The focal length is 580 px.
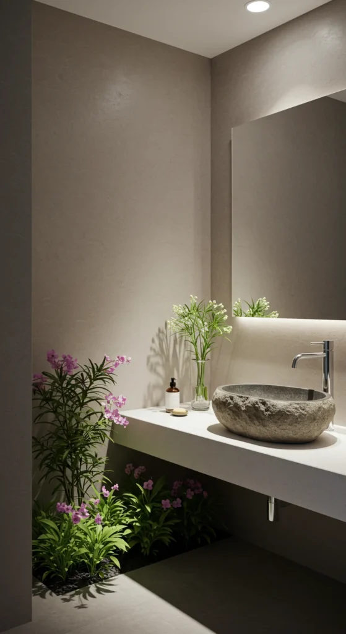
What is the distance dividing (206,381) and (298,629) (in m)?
1.40

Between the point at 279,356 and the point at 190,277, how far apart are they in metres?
0.68

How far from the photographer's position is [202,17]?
2746 mm

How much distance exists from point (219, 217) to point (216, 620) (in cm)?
198

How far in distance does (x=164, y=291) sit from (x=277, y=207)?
2.40 ft

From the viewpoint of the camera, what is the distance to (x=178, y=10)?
268 centimetres

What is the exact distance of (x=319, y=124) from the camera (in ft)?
8.52

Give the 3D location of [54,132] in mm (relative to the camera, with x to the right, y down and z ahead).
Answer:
(-547, -852, 2688)

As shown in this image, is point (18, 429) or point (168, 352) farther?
point (168, 352)

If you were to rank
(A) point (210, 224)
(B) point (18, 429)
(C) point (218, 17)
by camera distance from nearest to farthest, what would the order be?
(B) point (18, 429) → (C) point (218, 17) → (A) point (210, 224)

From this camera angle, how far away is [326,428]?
231cm

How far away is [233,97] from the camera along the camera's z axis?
3111mm

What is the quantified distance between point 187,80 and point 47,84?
0.84m

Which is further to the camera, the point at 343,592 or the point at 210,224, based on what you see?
the point at 210,224

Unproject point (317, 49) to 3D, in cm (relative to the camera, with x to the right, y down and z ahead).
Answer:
(65, -121, 263)

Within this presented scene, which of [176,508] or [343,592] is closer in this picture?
[343,592]

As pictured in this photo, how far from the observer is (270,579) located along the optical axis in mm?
2635

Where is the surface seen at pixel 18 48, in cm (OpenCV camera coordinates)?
(-58, -100, 218)

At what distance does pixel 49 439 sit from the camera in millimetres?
2699

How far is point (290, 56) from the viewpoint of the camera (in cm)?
277

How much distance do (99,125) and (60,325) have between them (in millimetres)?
991

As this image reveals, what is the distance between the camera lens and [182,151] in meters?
3.15

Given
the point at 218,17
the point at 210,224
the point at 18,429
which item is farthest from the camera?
the point at 210,224
